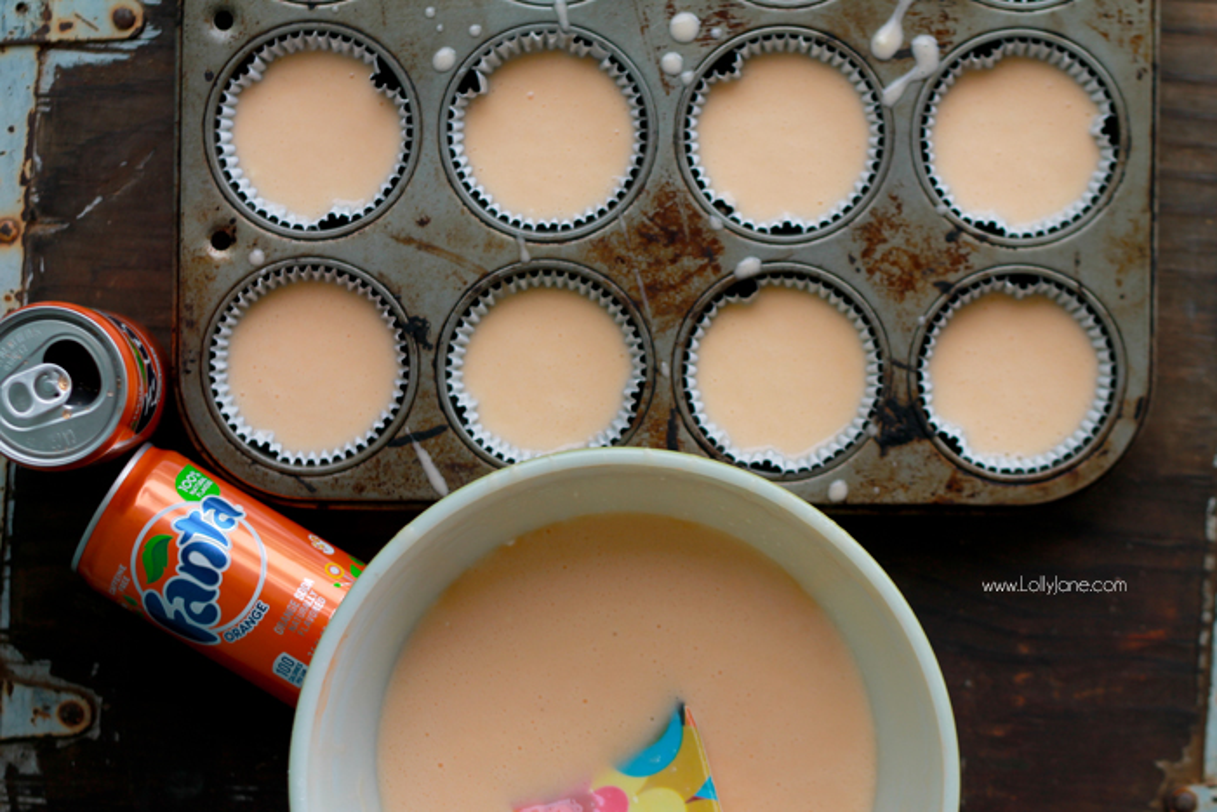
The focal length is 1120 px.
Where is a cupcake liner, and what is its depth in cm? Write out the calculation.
Position in the image: (480, 87)
Endpoints: (527, 230), (555, 28)
Apparent size = sqrt((555 - 527)^2 + (230 - 28)^2) = 204 px
Actual size: about 7.2 cm
Distance from the camera = focal length * actual size / apparent size = 1120 * 7.2 / 204 = 39.5 cm
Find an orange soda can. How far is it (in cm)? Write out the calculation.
Position in the image: (214, 567)
Endpoints: (106, 501), (319, 633)
Apparent size = sqrt((319 - 106)^2 + (633 - 501)^2) = 251 px
Actual size: about 7.9 cm
Distance from the camera = focal length * actual size / apparent size = 1120 * 7.9 / 251 = 35.3 cm
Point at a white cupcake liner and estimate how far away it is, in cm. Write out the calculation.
Position in the image: (268, 435)
Endpoints: (289, 266), (308, 466)
Apparent size = sqrt((308 - 289)^2 + (466 - 266)^2) = 201 px
Actual size: about 7.0 cm
Distance from the camera = focal length * actual size / apparent size = 1120 * 7.0 / 201 = 39.0 cm
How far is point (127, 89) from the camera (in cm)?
41.5
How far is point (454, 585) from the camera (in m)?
0.322
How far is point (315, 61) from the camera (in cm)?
40.4
